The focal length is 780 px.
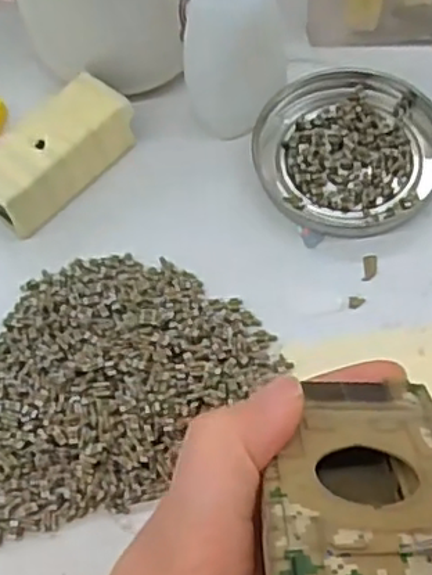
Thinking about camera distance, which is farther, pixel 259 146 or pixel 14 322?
pixel 259 146

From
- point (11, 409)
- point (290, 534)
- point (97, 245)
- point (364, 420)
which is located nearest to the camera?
point (290, 534)

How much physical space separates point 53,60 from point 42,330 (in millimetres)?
121

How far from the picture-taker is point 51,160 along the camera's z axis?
310 mm

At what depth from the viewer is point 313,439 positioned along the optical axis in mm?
195

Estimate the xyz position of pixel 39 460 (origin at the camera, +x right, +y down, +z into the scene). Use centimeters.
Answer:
(-6.2, 6.1, 27.2)

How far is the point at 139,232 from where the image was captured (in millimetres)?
318

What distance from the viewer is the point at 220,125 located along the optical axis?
328mm

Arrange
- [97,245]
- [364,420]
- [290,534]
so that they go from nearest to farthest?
1. [290,534]
2. [364,420]
3. [97,245]

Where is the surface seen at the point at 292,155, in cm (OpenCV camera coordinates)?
(3.2, -5.5, 32.9)

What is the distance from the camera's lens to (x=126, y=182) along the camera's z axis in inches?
12.97

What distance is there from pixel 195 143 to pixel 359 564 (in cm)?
21.8

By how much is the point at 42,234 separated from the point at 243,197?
0.083m

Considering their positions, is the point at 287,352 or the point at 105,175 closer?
the point at 287,352

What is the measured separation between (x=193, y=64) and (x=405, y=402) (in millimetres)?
171

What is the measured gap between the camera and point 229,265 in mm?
310

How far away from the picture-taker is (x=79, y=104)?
322 mm

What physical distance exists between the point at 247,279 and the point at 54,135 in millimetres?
94

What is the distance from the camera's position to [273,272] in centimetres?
30.7

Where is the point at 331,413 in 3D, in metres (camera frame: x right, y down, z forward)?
(0.031, 0.034, 0.206)

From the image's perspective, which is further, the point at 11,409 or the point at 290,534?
the point at 11,409

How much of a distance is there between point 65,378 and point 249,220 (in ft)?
0.318

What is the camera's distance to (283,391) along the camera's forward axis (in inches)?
7.54
